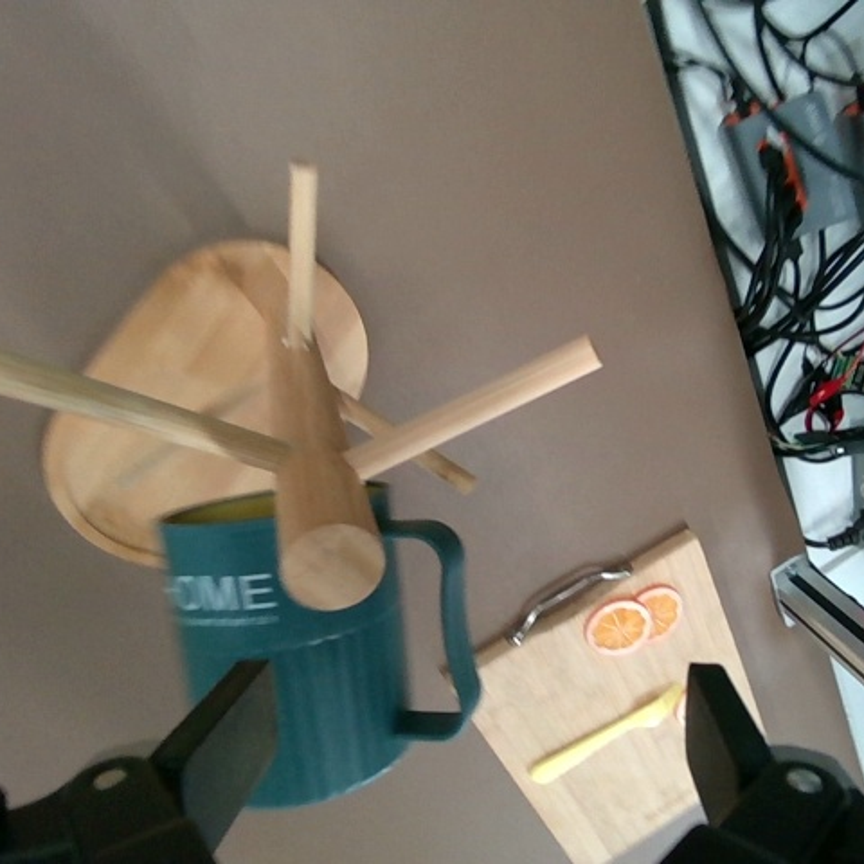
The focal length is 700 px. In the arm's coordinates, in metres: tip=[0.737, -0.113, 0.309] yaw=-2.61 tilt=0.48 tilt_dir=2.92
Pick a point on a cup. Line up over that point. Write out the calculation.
Cup: at (348, 724)
Spot straight below the gripper: (354, 416)
Offset right in the image ≈ -0.029 m
Offset up in the image ≈ -0.046 m
Image right, in the arm's axes = (cos(yaw), sin(yaw)) = (cos(-2.61), sin(-2.61)) = (-0.862, -0.507)
Image up, in the arm's axes = (-sin(yaw), cos(yaw)) = (0.507, -0.862)
Move = offset right * image right + offset up * image up = -0.029 * (-0.862, -0.507) + (-0.046) * (0.507, -0.862) = (0.002, 0.054) m
Target = tip + move = (0.737, -0.113) + (0.002, 0.054) = (0.739, -0.059) m
Length of the move = sqrt(0.002^2 + 0.054^2) = 0.054 m
Lined up already (within 0.02 m)? 0.054 >= 0.02, so no
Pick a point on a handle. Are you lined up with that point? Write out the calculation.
Handle: at (416, 724)
Spot straight below the gripper: (354, 416)
Offset right in the image ≈ -0.007 m (measured in the arm's xy plane; from this camera angle, the point appears right of the landing spot)
Offset up in the image ≈ -0.065 m
Image right, in the arm's axes = (cos(yaw), sin(yaw)) = (cos(-2.61), sin(-2.61)) = (-0.862, -0.507)
Image up, in the arm's axes = (-sin(yaw), cos(yaw)) = (0.507, -0.862)
Move = offset right * image right + offset up * image up = -0.007 * (-0.862, -0.507) + (-0.065) * (0.507, -0.862) = (-0.027, 0.060) m
Target = tip + move = (0.737, -0.113) + (-0.027, 0.060) = (0.710, -0.053) m
Length of the move = sqrt((-0.027)^2 + 0.060^2) = 0.066 m
Lined up (within 0.02 m)? 0.066 >= 0.02, so no
